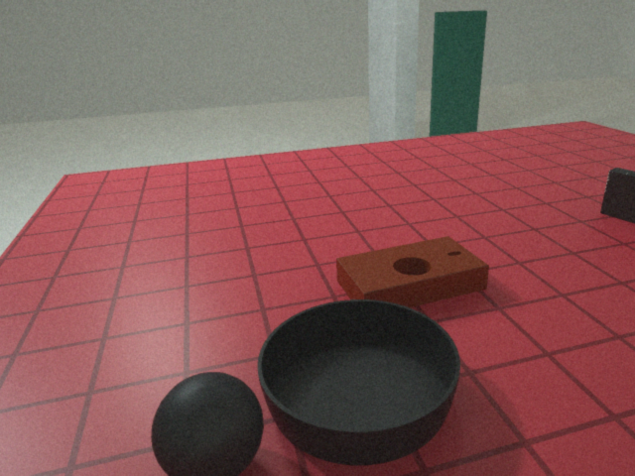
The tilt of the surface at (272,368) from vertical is 12°.
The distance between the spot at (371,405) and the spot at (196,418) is 3 inches.
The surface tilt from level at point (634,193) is 90°.
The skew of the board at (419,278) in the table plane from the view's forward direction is 74°.
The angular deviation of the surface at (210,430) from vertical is 40°.
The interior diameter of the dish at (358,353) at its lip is 3 inches.
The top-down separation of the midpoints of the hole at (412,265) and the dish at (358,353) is 4 inches.
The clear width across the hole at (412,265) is 1 inch.
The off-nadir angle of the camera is 65°.
